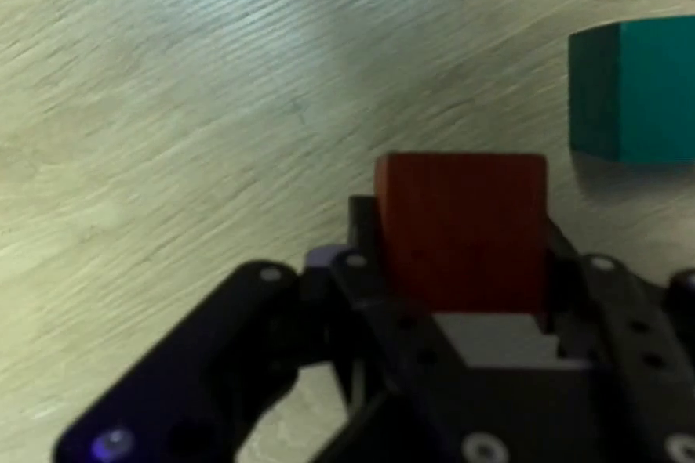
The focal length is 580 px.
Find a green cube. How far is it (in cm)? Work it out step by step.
Position in the image: (670, 74)
Endpoints: (666, 18), (677, 160)
Apparent span = √((677 - 666)² + (160 - 18)²) = 142 px
True span ≈ 4.9 cm
Distance from the camera = focal length · true span / apparent span = 580 · 4.9 / 142 = 20.0 cm
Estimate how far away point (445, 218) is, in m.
0.144
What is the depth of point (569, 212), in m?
0.253
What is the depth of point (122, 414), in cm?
8.3
